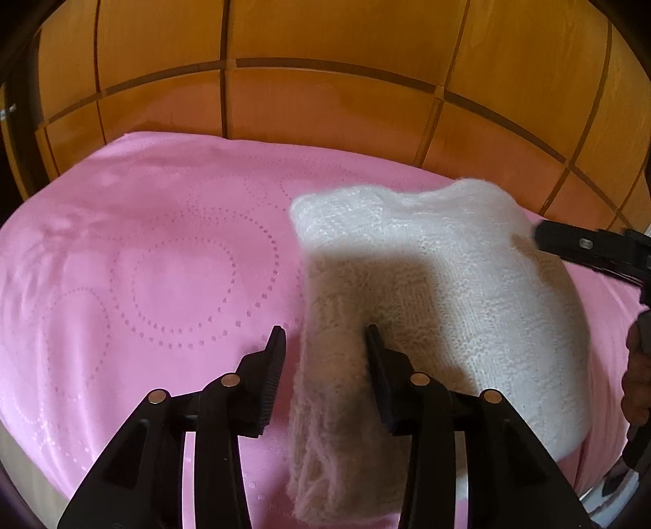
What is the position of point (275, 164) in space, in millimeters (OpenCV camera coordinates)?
(-73, -165, 368)

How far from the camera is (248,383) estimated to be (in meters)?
0.078

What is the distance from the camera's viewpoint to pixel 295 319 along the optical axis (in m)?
0.201

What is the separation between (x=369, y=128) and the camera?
39.9 cm

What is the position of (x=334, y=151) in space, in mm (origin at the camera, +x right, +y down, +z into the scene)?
(23, -219, 430)

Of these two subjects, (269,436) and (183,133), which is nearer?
(269,436)

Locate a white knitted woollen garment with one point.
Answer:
[427, 261]

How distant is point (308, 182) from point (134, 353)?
0.986 feet

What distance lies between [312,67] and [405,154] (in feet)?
0.782

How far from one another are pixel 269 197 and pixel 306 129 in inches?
8.05

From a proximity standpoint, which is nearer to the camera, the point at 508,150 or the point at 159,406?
the point at 159,406

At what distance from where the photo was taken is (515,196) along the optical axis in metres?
0.440

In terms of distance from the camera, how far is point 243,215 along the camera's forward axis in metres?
0.273

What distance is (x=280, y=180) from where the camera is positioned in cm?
33.4

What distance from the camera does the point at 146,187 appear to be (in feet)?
0.963

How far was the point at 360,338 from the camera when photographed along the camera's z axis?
116 mm

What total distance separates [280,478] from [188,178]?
37.8 centimetres

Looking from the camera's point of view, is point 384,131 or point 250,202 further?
point 384,131
